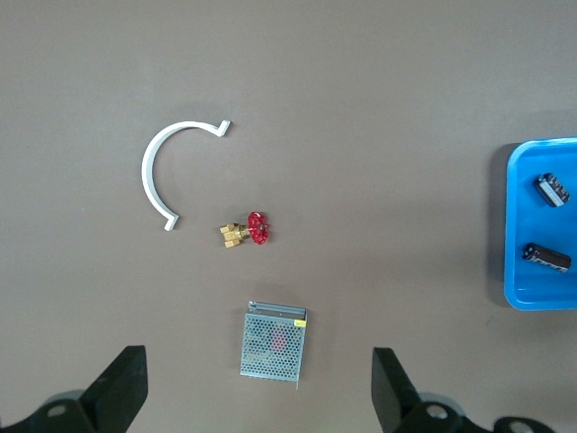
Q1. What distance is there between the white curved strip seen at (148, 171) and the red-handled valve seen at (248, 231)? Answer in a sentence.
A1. The white curved strip seen at (148, 171) and the red-handled valve seen at (248, 231) are 18.7 cm apart.

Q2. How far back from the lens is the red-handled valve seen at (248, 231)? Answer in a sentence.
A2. From the look of it, the red-handled valve seen at (248, 231) is 60.8 cm from the camera.

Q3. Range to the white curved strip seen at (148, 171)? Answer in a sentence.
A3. The camera's distance to the white curved strip seen at (148, 171) comes out to 60.9 cm.

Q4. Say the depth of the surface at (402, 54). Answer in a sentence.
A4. The distance from the camera to the surface at (402, 54) is 58.2 cm.

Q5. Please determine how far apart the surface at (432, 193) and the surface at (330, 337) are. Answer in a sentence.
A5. The actual distance between the surface at (432, 193) and the surface at (330, 337) is close to 29.3 cm.

